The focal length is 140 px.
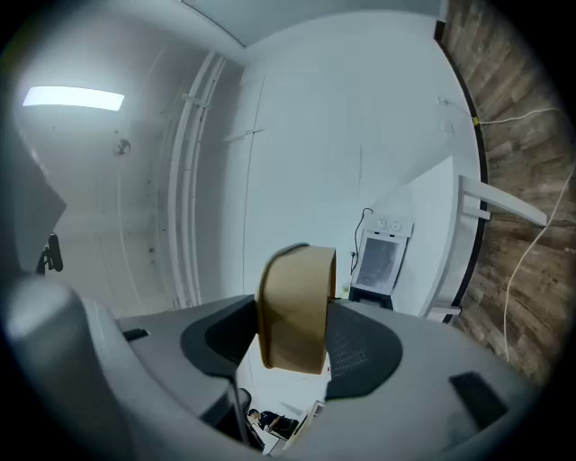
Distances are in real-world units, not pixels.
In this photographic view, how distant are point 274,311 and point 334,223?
117.5 centimetres

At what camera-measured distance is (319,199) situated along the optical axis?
1.221m

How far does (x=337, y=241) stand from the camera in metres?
1.186

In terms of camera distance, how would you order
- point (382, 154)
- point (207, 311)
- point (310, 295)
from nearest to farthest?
point (207, 311)
point (310, 295)
point (382, 154)

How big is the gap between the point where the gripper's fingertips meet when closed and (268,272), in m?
0.025

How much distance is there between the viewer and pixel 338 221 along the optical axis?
1.158 metres

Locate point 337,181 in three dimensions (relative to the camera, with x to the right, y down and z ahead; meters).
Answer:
(0.425, -0.420, 1.122)

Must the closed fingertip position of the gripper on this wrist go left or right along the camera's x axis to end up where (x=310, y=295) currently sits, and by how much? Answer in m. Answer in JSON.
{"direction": "right", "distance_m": 0.022}

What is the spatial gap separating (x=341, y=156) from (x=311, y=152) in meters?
0.291

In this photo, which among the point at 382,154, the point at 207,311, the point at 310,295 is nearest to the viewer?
the point at 207,311

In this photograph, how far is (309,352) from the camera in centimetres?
8.4

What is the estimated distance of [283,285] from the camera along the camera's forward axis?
0.091 metres

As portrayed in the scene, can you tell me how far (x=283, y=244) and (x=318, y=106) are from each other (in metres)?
1.511

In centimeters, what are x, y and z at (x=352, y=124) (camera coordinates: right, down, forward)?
(56.6, -93.2, 97.0)

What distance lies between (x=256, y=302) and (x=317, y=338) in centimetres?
5.1

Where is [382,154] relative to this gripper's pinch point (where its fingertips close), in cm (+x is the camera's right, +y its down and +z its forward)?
(77.1, -66.0, 78.4)

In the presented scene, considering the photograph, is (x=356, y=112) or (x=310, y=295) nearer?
(x=310, y=295)

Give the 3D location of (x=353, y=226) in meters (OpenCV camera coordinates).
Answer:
(0.551, -0.024, 1.097)

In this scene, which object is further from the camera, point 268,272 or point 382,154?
point 382,154

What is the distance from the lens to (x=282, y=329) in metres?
0.086

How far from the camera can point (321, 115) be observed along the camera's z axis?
42.85 inches

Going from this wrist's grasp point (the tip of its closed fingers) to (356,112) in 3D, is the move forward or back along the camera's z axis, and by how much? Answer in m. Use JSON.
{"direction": "forward", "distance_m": 0.819}

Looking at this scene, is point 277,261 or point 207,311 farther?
point 277,261

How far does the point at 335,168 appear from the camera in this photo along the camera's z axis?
43.76 inches

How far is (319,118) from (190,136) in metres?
1.651

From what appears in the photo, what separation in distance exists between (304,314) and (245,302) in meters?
0.041

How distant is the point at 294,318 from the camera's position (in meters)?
0.084
